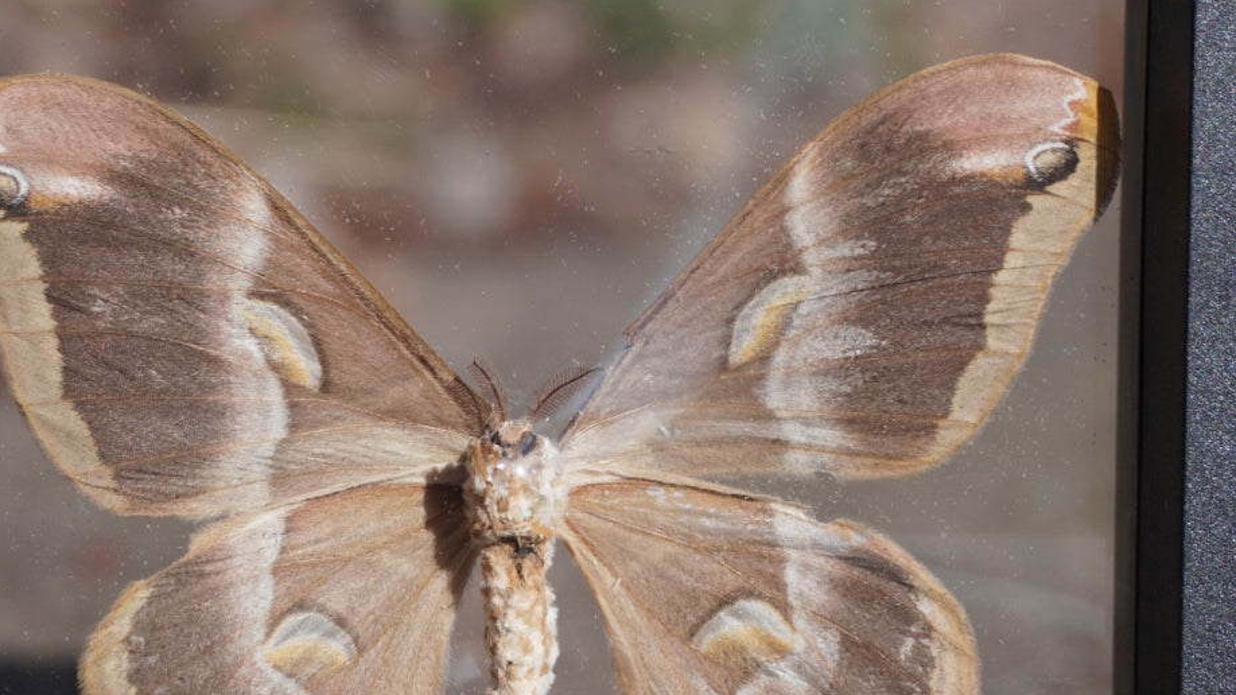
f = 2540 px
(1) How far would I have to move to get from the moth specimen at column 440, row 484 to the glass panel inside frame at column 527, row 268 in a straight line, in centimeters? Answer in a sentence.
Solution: The moth specimen at column 440, row 484 and the glass panel inside frame at column 527, row 268 are 3.1 centimetres apart.
